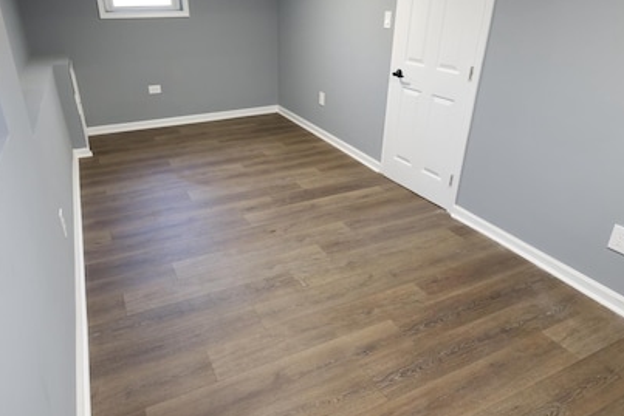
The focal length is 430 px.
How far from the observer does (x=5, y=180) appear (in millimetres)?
1081

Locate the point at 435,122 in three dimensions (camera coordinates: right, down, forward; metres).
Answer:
(0.91, -0.64, 3.22)

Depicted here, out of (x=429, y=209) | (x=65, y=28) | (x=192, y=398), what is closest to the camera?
(x=192, y=398)

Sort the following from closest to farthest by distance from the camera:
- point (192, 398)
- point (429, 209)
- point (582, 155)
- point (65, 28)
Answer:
point (192, 398) < point (582, 155) < point (429, 209) < point (65, 28)

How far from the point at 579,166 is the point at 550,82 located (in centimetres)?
49

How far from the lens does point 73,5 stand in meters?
4.11

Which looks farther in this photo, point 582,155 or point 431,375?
point 582,155

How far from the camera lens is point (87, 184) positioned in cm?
353

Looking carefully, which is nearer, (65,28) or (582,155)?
(582,155)

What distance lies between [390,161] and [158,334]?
246 cm

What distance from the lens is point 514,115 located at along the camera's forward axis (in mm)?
2664

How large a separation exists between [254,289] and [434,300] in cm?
98

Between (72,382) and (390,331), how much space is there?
55.8 inches

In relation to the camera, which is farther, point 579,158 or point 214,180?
point 214,180

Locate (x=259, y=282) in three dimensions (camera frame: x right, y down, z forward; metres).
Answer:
(-0.31, 0.42, 2.45)

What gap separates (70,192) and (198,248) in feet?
3.82

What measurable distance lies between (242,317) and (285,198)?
4.58 ft

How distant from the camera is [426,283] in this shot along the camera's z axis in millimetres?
2506

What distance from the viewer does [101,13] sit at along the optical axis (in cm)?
424

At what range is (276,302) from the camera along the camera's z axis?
7.56 ft

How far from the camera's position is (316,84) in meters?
4.65

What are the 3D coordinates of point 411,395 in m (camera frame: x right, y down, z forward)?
(0.41, 0.78, 1.84)

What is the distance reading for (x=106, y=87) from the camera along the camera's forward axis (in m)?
4.53
